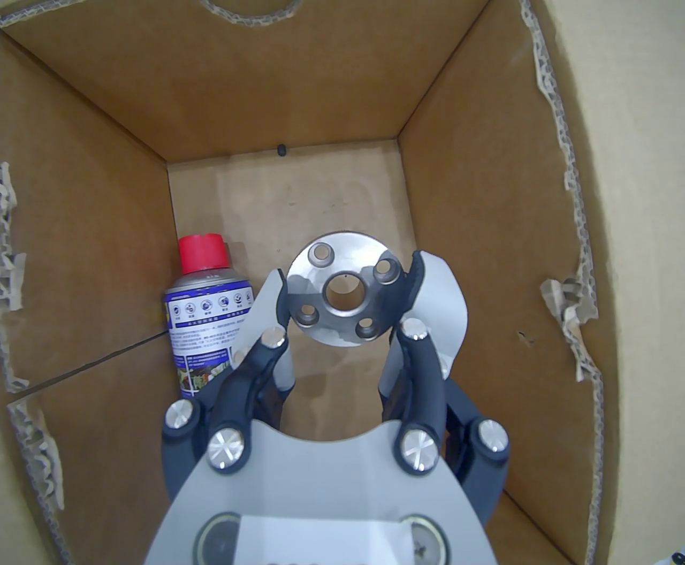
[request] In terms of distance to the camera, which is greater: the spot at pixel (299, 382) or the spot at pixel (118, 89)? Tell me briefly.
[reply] Probably the spot at pixel (299, 382).
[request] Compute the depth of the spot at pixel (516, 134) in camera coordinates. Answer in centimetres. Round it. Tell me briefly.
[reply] Looks like 12 centimetres.
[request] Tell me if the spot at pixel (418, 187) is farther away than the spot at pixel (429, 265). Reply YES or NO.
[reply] YES
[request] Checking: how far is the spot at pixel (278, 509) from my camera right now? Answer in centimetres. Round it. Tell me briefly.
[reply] Looks like 5 centimetres.
